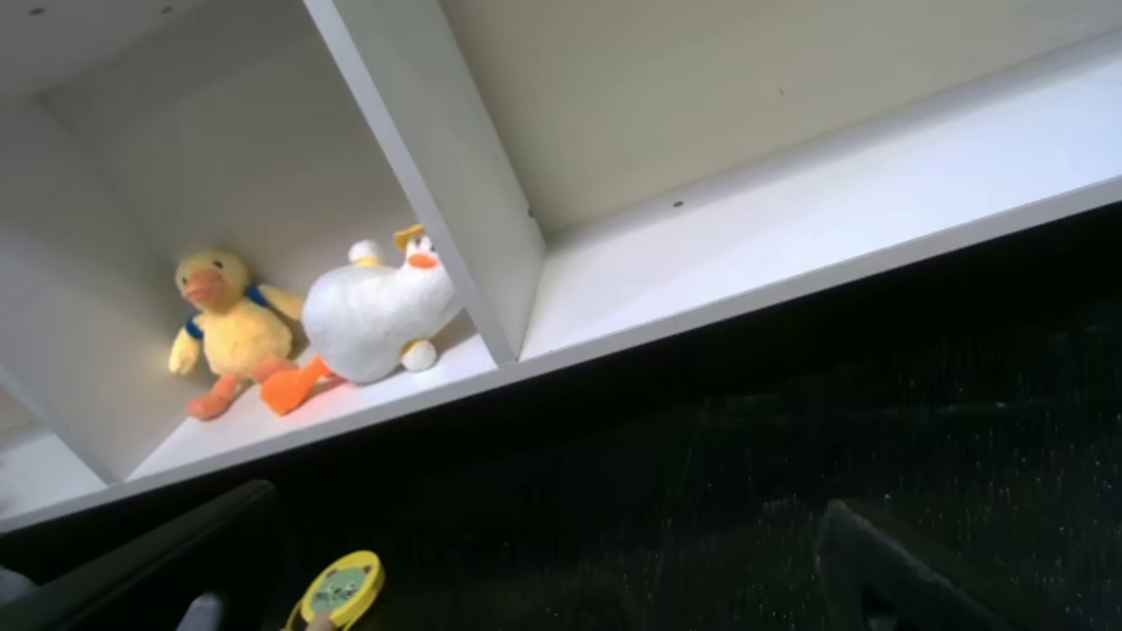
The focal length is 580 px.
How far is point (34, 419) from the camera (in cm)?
66.2
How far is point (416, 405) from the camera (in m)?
0.350
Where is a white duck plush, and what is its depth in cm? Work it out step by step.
Pixel: (379, 307)
Edge pixels: (334, 268), (369, 380)
Apparent span = √((369 − 334)² + (380 − 268)²) = 117 px
Physical span ≈ 7.7 cm
Depth = focal length × physical span / apparent span = 580 × 7.7 / 117 = 38.2 cm
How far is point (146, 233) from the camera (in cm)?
47.8
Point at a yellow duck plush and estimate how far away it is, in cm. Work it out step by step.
Pixel: (235, 326)
Edge pixels: (230, 404), (241, 259)
Apparent span = √((241 − 230)² + (404 − 259)²) = 145 px
Physical span ≈ 11.9 cm
Depth = focal length × physical span / apparent span = 580 × 11.9 / 145 = 47.6 cm
